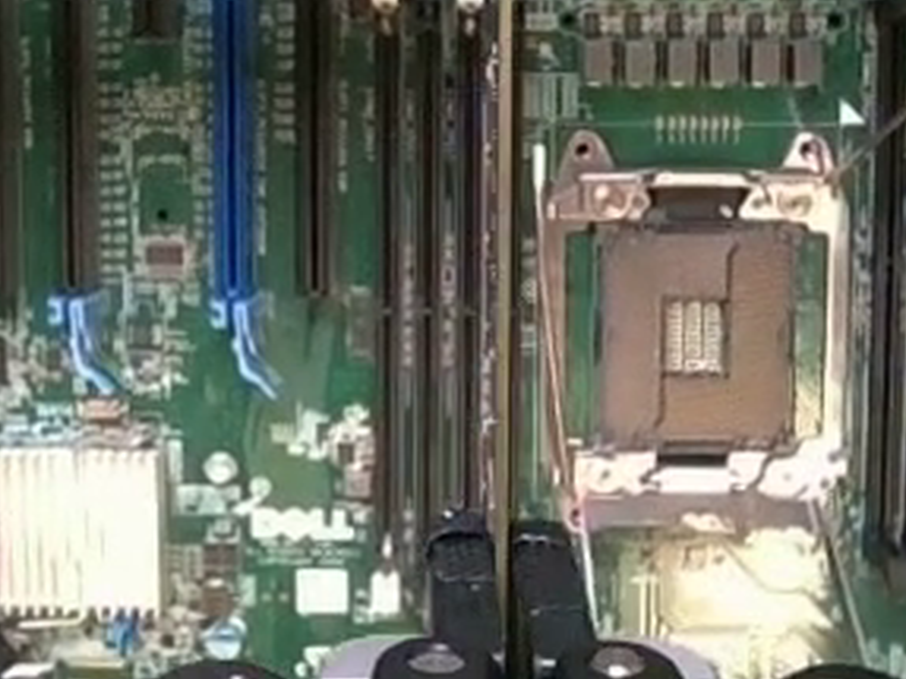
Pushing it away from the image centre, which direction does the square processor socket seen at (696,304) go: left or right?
right
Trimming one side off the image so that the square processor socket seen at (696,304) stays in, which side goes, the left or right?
left
